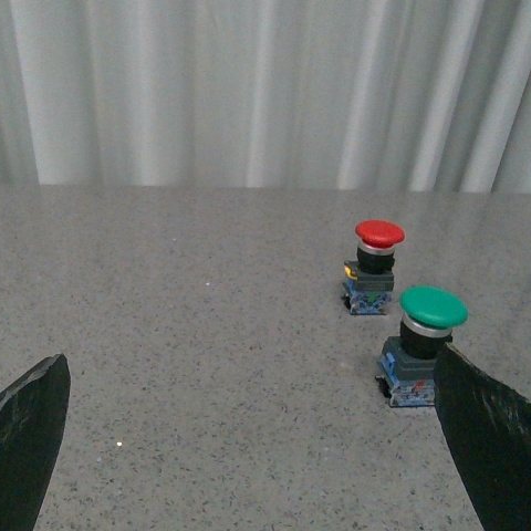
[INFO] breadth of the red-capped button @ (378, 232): 0.038 metres
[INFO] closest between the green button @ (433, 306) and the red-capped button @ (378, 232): The green button
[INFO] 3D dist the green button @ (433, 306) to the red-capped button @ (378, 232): 0.103 metres
